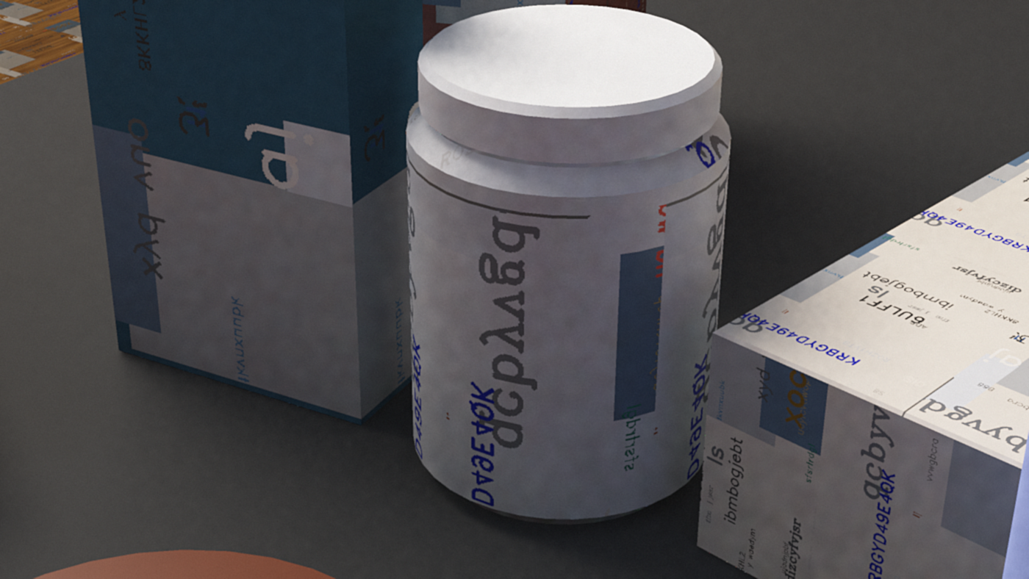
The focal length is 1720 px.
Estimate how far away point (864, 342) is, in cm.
39.9
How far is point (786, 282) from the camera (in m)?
0.56
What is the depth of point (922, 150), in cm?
65.5
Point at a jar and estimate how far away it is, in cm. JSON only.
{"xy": [564, 258], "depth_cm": 39.9}
